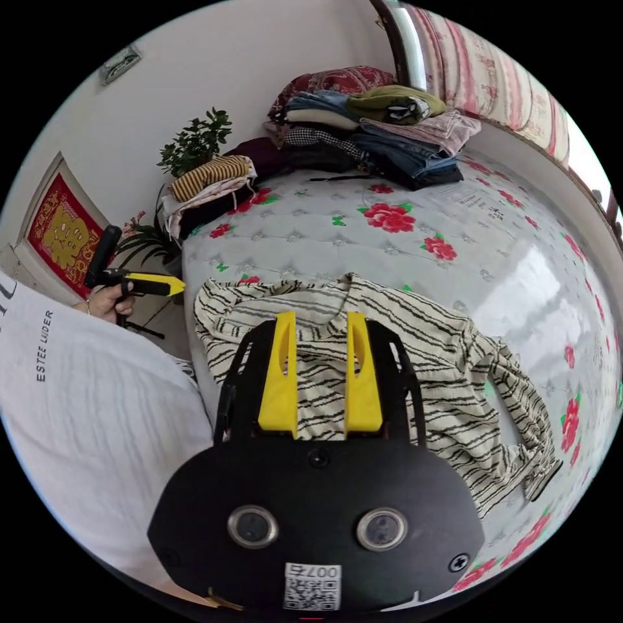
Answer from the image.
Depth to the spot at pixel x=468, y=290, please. 35.4 centimeters
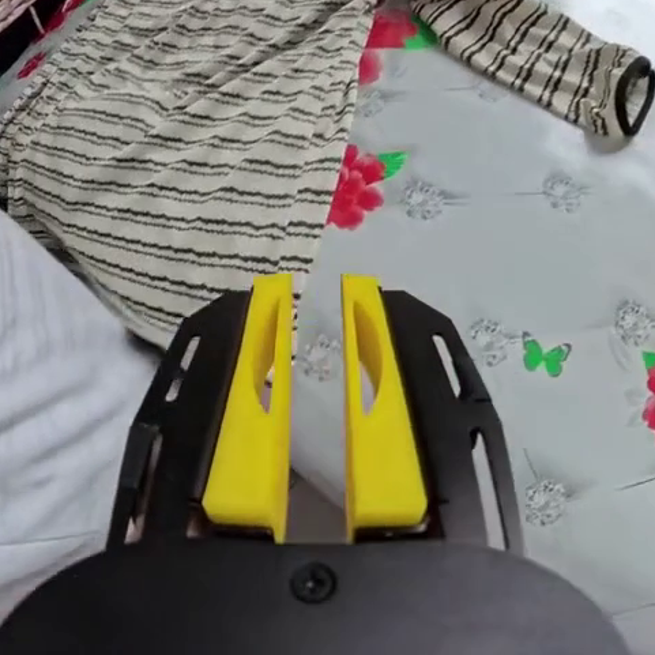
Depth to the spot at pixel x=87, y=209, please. 44.8 centimeters
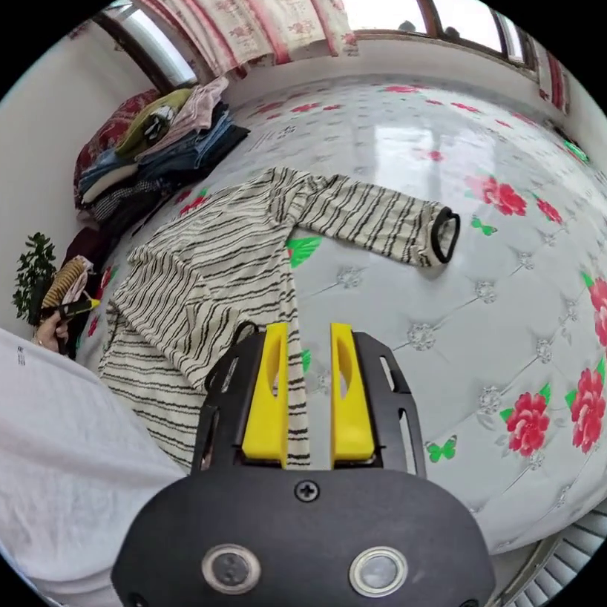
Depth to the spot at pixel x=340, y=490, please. 3.9 centimeters
